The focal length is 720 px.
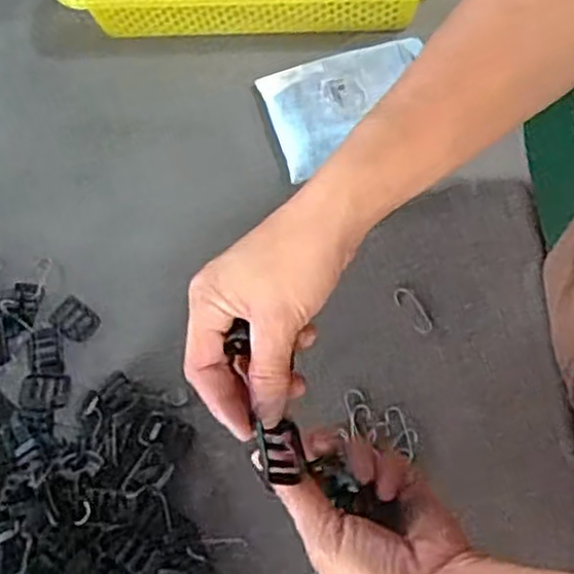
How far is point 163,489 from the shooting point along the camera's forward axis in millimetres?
555

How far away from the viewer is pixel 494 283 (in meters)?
0.608

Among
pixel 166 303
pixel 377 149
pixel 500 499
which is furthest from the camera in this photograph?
pixel 166 303

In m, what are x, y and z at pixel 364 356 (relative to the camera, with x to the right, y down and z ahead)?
(0.063, 0.055, 0.589)

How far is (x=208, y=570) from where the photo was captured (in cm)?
54.0

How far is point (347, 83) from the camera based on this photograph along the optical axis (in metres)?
0.633

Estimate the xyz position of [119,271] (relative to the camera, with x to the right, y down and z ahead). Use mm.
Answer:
(-141, -15, 620)

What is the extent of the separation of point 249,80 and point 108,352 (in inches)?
11.07

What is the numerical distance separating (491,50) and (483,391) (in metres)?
0.328

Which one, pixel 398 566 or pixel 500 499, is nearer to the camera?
pixel 398 566

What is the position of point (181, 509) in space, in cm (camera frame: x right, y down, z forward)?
(-7.6, 16.0, 55.3)

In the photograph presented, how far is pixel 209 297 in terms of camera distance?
36.3 centimetres

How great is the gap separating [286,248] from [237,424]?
0.303 ft

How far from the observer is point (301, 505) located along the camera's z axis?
1.194 ft

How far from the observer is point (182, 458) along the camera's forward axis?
56.5 centimetres

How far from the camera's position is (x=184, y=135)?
0.658 meters

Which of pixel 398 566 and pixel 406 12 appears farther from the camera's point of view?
pixel 406 12

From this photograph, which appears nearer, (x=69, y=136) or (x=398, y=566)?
(x=398, y=566)

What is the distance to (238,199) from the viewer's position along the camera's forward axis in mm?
632

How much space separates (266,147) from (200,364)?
1.061ft

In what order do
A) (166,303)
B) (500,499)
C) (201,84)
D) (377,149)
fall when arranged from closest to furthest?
(377,149)
(500,499)
(166,303)
(201,84)

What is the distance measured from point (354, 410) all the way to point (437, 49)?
1.041 ft

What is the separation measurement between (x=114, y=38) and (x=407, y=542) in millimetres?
537
